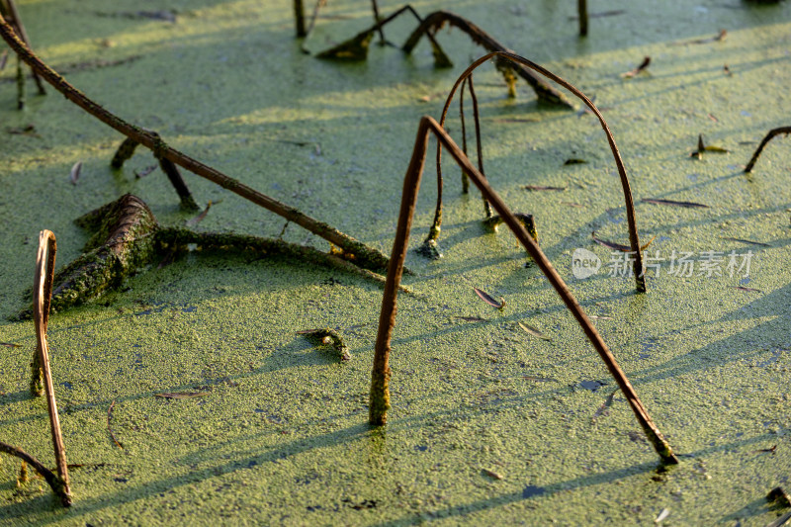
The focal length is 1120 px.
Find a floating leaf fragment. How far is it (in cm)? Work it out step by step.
Pixel: (674, 203)
Endpoints: (640, 200), (708, 207)
Size in pixels = √((708 - 640)² + (207 - 200)²) = 68 px
Physical size ≈ 11.0 cm
Depth = focal length · physical size / size in pixels = 1120 · 11.0 / 68 = 181.2 cm
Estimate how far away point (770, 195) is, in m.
1.823
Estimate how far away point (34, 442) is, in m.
1.361
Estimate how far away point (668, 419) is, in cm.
137.8
